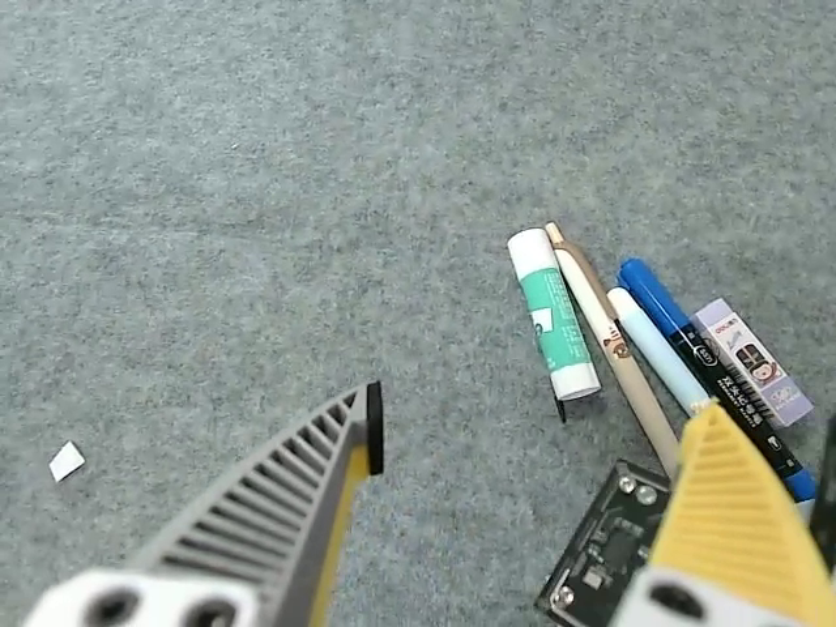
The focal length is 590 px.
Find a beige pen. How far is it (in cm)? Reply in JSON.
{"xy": [581, 280], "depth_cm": 29.0}
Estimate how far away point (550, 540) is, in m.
0.260
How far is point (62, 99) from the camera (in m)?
0.351
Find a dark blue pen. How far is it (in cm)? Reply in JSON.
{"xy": [636, 277], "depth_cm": 28.7}
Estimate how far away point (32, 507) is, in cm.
27.3
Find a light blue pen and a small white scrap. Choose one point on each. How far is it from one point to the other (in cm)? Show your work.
Light blue pen: at (640, 327), depth ~ 27.8 cm
Small white scrap: at (68, 460), depth ~ 27.9 cm
Offset across the image ~ 27.5 cm
Depth offset = 27.9 - 27.8 = 0.1 cm
Distance = sqrt(offset across the image**2 + depth offset**2) = sqrt(27.5**2 + 0.1**2) = 27.5 cm
